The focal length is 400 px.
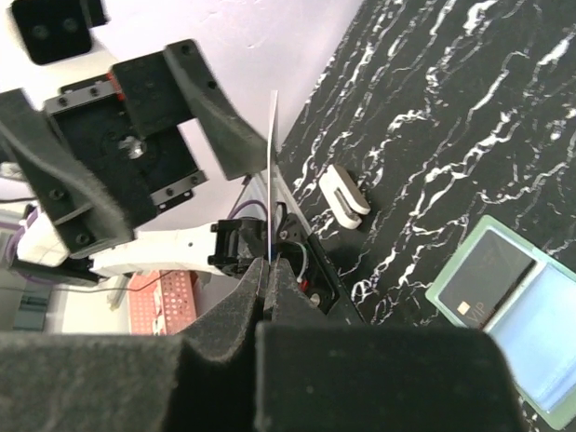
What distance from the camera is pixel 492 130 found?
1.346 feet

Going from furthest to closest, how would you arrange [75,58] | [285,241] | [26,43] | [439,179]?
1. [285,241]
2. [439,179]
3. [75,58]
4. [26,43]

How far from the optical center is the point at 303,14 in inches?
27.67

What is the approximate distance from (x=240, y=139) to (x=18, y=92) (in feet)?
0.415

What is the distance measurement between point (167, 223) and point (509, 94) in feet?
2.266

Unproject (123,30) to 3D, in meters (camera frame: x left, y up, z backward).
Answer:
(0.259, 0.292, -0.634)

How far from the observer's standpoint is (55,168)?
0.682 ft

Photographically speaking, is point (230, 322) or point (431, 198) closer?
point (230, 322)

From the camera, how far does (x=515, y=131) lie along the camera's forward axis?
1.274 feet

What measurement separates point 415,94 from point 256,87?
0.340 m

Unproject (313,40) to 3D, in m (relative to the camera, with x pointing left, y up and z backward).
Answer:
(-0.046, 0.320, -0.736)

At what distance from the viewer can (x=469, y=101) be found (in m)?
0.444

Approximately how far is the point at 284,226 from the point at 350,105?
0.227 meters

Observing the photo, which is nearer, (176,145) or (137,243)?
(176,145)

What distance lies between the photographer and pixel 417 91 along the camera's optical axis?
1.693ft

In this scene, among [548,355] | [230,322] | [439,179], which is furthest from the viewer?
[439,179]

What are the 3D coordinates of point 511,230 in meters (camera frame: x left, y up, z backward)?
(-0.205, -0.013, -0.366)

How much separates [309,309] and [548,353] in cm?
31.0

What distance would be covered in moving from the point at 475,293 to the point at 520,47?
0.255 metres

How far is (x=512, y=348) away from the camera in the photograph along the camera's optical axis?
333mm

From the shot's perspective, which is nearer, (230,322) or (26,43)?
(230,322)

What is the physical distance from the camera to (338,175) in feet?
1.861

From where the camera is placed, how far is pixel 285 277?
11.4cm
